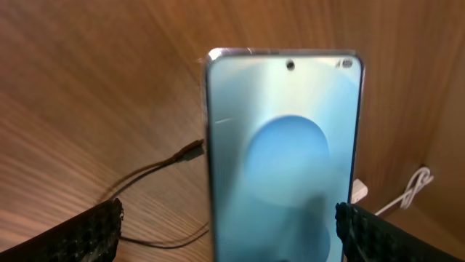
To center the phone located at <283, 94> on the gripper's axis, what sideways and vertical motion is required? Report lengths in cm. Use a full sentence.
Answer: Move the gripper 2.1 cm to the right and 4.3 cm up.
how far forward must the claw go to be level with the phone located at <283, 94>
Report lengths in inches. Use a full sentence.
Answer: The forward offset of the phone located at <283, 94> from the gripper's fingertips along the approach axis is 0.9 in.
